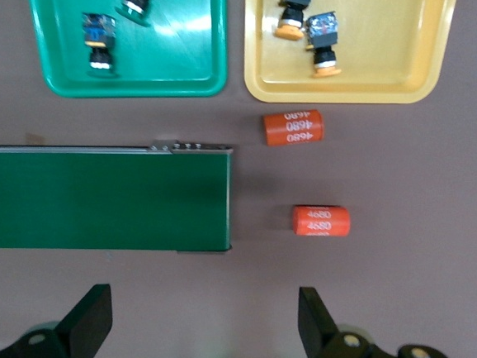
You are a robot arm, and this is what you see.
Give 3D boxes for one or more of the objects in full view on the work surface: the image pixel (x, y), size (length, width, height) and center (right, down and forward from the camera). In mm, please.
1. orange cylinder: [307, 220], [85, 40, 43], [130, 61, 516] mm

